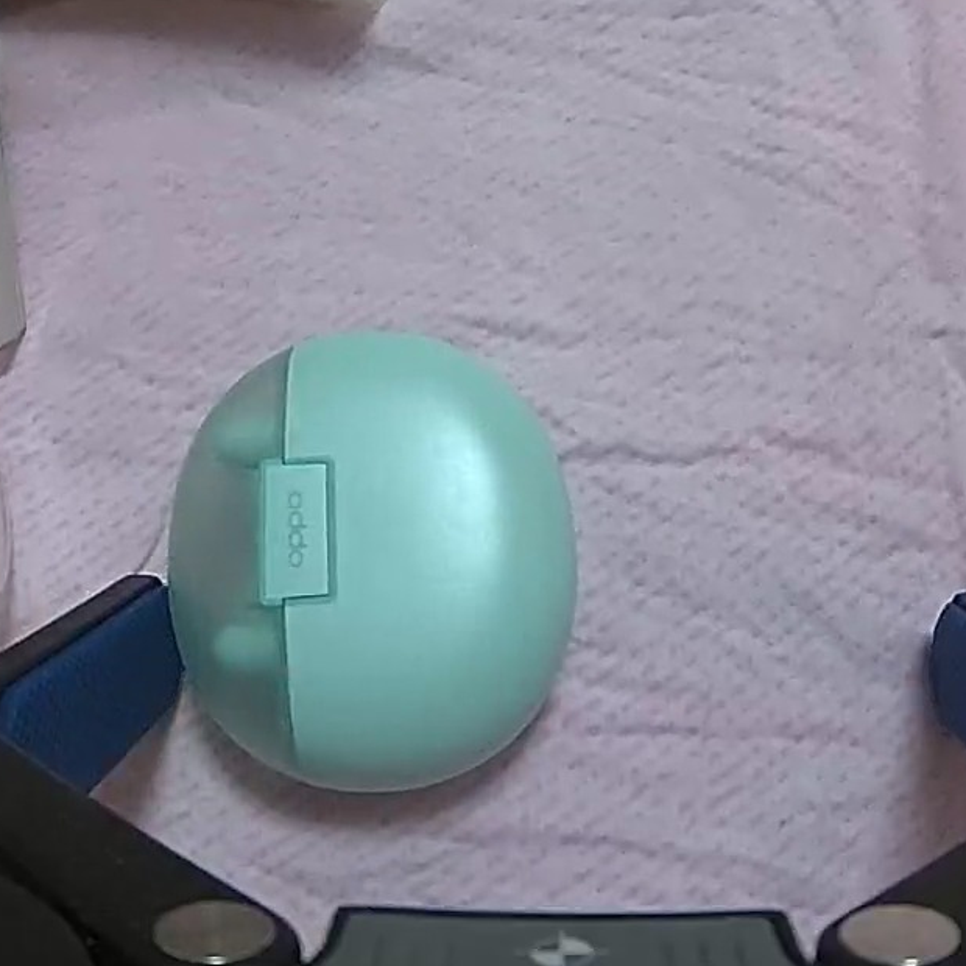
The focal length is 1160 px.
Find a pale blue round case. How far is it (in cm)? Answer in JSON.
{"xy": [370, 542], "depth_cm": 12.9}
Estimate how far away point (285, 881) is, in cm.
13.1
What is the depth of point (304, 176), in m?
0.182
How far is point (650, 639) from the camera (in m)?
0.148
